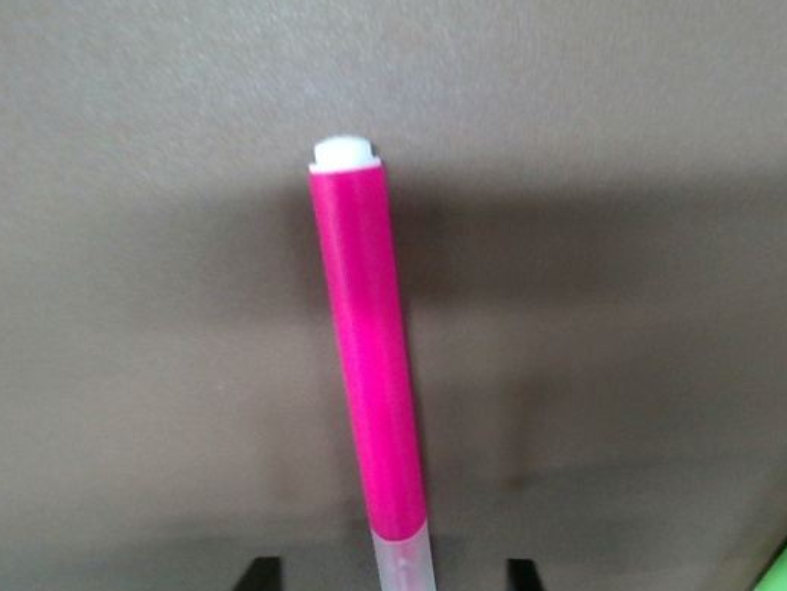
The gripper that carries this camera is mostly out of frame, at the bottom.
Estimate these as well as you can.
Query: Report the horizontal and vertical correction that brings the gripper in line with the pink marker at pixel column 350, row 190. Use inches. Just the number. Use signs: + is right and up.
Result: (-0.2, 4.0)
